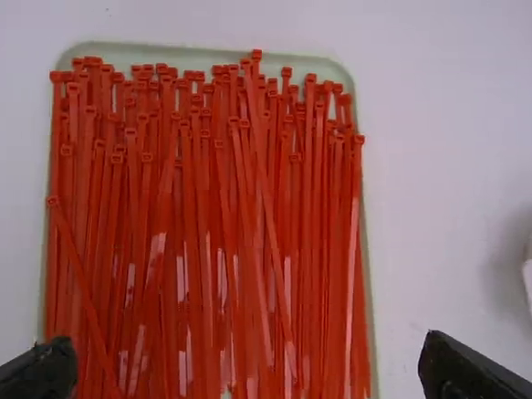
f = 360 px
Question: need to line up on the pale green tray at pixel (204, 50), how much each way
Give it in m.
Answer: Left by 0.040 m and up by 0.071 m.

